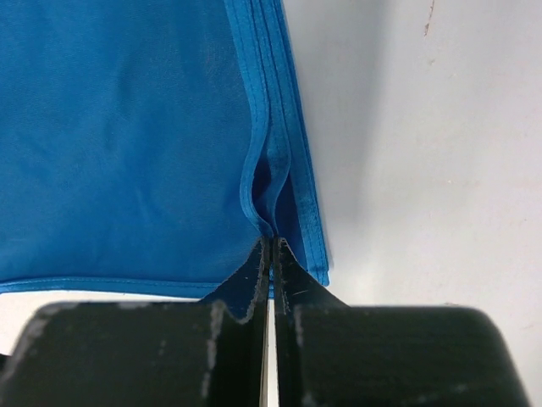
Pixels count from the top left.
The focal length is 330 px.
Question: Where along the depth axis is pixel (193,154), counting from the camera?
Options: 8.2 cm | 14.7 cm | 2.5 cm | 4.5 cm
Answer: 14.7 cm

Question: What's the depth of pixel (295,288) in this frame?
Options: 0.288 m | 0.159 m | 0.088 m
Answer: 0.088 m

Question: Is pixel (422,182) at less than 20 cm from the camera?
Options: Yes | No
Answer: Yes

